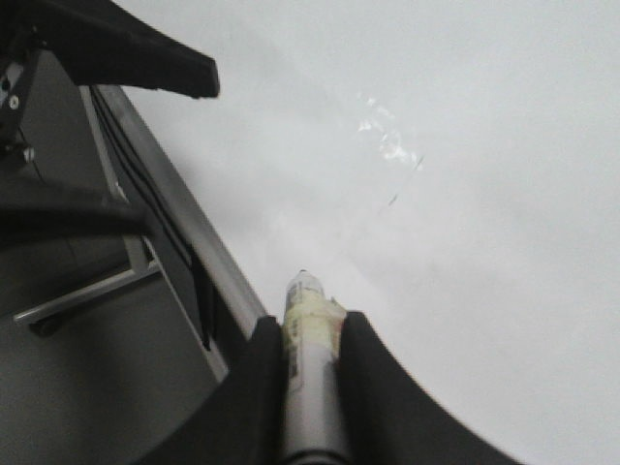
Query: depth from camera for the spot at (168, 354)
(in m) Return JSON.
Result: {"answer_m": 1.202}
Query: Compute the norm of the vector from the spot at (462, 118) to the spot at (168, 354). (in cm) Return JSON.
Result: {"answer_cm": 113.4}
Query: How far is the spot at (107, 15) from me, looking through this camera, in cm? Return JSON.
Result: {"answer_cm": 17.7}
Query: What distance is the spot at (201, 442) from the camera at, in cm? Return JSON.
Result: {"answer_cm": 6.5}
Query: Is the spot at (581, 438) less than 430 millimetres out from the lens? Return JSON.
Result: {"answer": true}
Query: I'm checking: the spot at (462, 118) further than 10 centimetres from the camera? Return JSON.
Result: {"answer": true}
